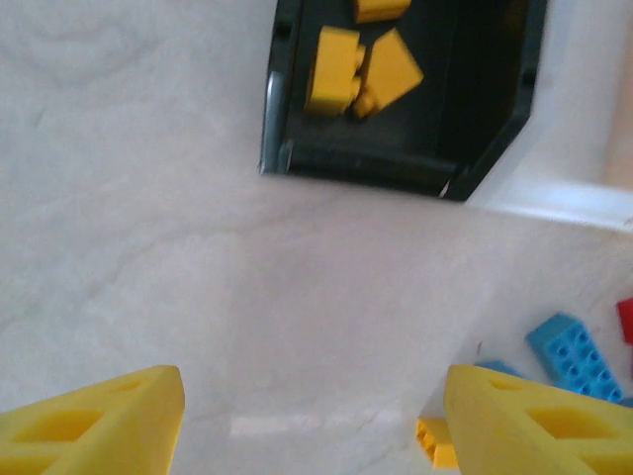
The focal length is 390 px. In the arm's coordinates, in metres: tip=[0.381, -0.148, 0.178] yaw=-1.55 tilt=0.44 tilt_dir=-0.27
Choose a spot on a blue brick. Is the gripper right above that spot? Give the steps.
Blue brick: at (566, 350)
Where the gripper would land: (279, 286)
Gap right in the image ~ 0.185 m
Gap up in the image ~ -0.044 m
Image right, in the arm's axes = (cos(yaw), sin(yaw)) = (cos(-1.55), sin(-1.55)) = (0.021, -1.000)
Image up, in the arm's axes = (-sin(yaw), cos(yaw)) = (1.000, 0.021)
Move = gap right * image right + gap up * image up = 0.185 * (0.021, -1.000) + (-0.044) * (1.000, 0.021) = (-0.040, -0.186) m
Target = tip + move = (0.381, -0.148) + (-0.040, -0.186) = (0.341, -0.334) m
Distance to move = sqrt((-0.040)**2 + (-0.186)**2) = 0.190 m
Lined up (within 0.02 m)? 0.190 >= 0.02, so no
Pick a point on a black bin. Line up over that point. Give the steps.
Black bin: at (433, 143)
Where the gripper would land: (279, 286)
Gap right in the image ~ 0.100 m
Gap up in the image ~ 0.091 m
Image right, in the arm's axes = (cos(yaw), sin(yaw)) = (cos(-1.55), sin(-1.55)) = (0.021, -1.000)
Image up, in the arm's axes = (-sin(yaw), cos(yaw)) = (1.000, 0.021)
Move = gap right * image right + gap up * image up = 0.100 * (0.021, -1.000) + 0.091 * (1.000, 0.021) = (0.093, -0.098) m
Target = tip + move = (0.381, -0.148) + (0.093, -0.098) = (0.474, -0.246) m
Distance to move = sqrt(0.093**2 + (-0.098)**2) = 0.135 m
Already lined up (within 0.02 m)? 0.135 >= 0.02, so no
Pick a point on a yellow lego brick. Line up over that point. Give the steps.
Yellow lego brick: at (334, 83)
Where the gripper would land: (279, 286)
Gap right in the image ~ 0.026 m
Gap up in the image ~ 0.109 m
Image right, in the arm's axes = (cos(yaw), sin(yaw)) = (cos(-1.55), sin(-1.55)) = (0.021, -1.000)
Image up, in the arm's axes = (-sin(yaw), cos(yaw)) = (1.000, 0.021)
Move = gap right * image right + gap up * image up = 0.026 * (0.021, -1.000) + 0.109 * (1.000, 0.021) = (0.110, -0.024) m
Target = tip + move = (0.381, -0.148) + (0.110, -0.024) = (0.491, -0.172) m
Distance to move = sqrt(0.110**2 + (-0.024)**2) = 0.113 m
Already lined up (within 0.02 m)? 0.113 >= 0.02, so no
